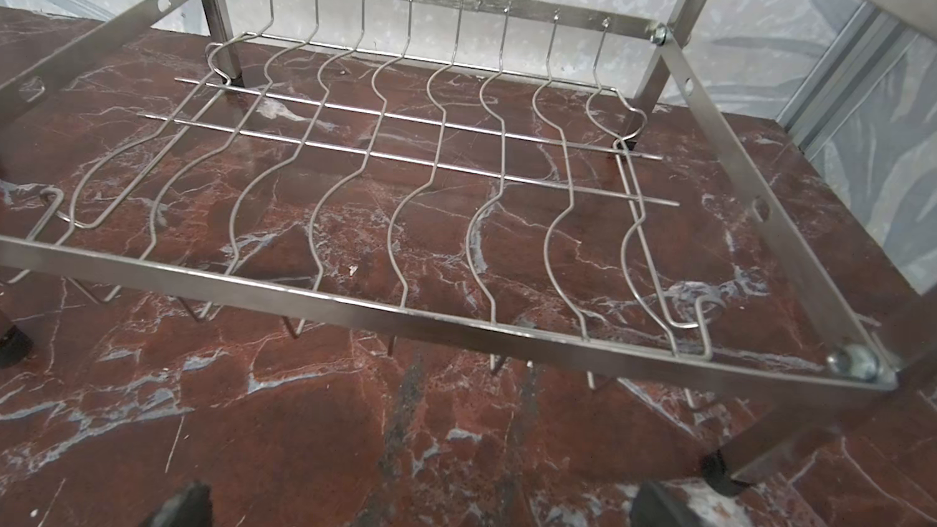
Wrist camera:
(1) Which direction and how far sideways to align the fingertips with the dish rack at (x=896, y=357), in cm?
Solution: Should be 12.9 cm to the right.
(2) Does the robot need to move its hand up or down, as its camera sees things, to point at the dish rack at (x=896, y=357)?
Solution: Shift up, then it points at the dish rack at (x=896, y=357).
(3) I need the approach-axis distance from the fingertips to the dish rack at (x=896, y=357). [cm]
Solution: Looks like 3.0 cm.
